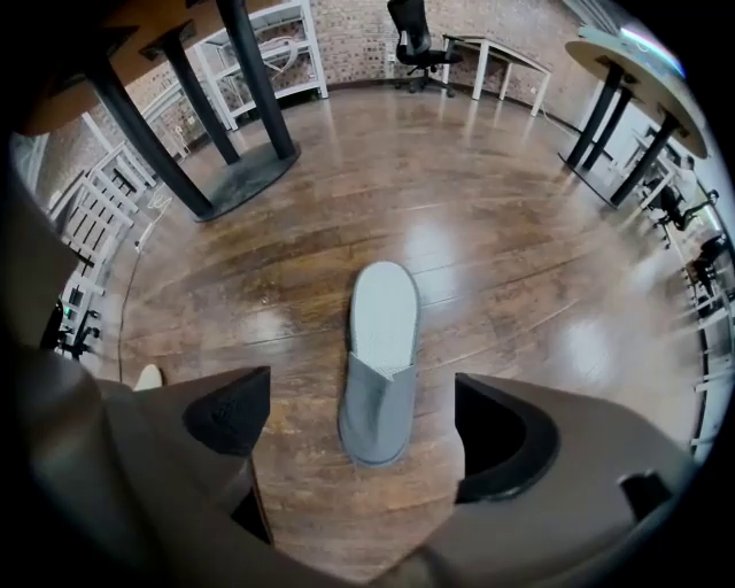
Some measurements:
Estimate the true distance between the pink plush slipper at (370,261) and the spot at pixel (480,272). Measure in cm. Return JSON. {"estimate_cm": null}
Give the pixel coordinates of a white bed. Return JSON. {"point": null}
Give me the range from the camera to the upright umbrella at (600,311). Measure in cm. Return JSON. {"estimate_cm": null}
